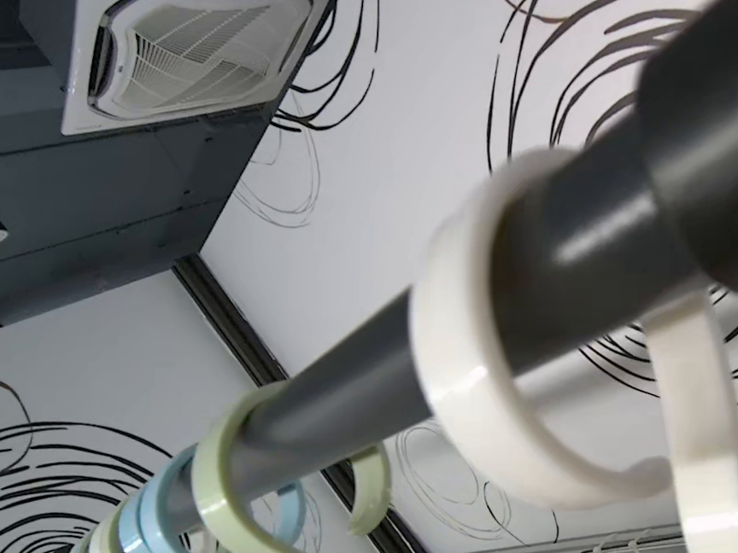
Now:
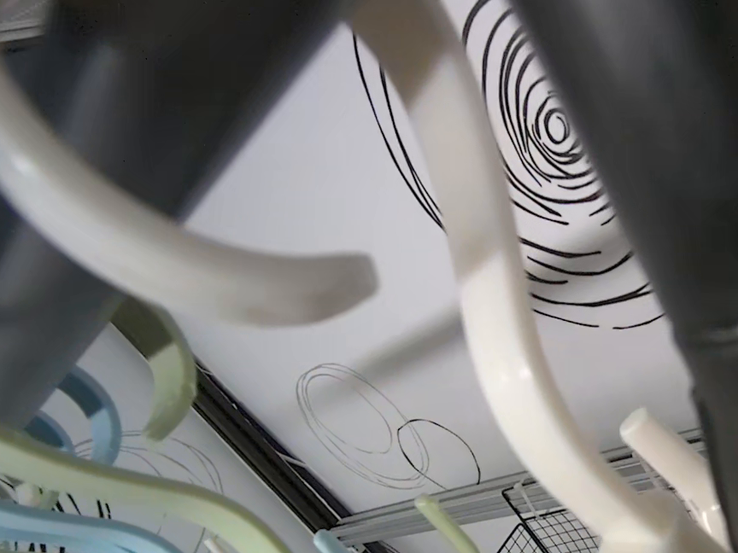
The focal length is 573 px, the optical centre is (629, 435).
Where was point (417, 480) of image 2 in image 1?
[496, 532]
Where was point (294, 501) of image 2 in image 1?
[382, 543]
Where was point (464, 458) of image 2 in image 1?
[545, 516]
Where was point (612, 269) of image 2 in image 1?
hidden
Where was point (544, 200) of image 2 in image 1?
hidden
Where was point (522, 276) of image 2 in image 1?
out of view
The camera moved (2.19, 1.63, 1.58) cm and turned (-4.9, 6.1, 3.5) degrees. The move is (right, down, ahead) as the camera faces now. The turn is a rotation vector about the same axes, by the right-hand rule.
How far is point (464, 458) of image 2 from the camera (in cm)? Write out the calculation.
Same point in image 1: (545, 516)
Lens distortion: small
Without the rotation = (545, 516) rotated by (4.9, -6.1, -3.5) degrees = (486, 475)
Shift in x = 486 - 464 = 22 px
Pixels from centre = 486 - 629 = -143 px
Depth = (focal length × move right - pixels from centre × move ahead) / shift = (573 × 2.19 - (-143) × 1.58) / 22 = (1254.87 - (-225.94)) / 22 = 1480.81 / 22 = 67.3 cm
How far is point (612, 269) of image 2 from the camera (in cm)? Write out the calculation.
Same point in image 1: hidden, so can't triangulate
Estimated depth ≈ 44.3 cm
